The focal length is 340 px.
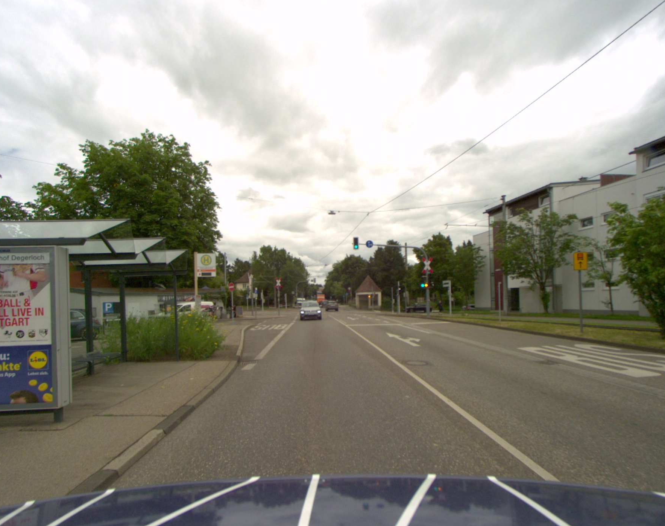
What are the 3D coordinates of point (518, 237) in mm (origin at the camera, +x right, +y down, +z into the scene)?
(15629, -1977, 30356)

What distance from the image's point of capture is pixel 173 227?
29501 mm

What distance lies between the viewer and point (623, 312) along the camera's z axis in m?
24.9

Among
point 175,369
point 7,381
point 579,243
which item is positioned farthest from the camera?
point 579,243

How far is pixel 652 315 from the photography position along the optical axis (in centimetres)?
1029

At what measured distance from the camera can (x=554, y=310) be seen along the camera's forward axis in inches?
1165

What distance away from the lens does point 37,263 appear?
398 centimetres

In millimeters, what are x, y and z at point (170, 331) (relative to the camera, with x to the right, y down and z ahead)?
(-4213, 1784, 8505)

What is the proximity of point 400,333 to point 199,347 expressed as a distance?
10634 millimetres

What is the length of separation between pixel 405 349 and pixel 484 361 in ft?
9.56

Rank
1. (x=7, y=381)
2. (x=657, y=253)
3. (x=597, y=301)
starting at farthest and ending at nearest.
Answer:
1. (x=597, y=301)
2. (x=657, y=253)
3. (x=7, y=381)

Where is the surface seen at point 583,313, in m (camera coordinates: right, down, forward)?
(19.64, 4.10, 27.62)

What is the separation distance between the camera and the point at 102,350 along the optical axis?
8834mm

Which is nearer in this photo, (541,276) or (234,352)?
(234,352)

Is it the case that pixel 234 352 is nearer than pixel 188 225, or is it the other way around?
pixel 234 352

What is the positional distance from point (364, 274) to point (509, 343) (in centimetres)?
5316

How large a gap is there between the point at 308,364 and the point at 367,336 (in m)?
6.59

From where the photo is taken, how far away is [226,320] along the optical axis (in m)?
31.5

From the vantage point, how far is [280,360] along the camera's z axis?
32.9 feet

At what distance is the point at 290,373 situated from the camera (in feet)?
26.1

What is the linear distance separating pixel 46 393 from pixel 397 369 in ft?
21.9

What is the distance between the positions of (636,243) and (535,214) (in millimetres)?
24917
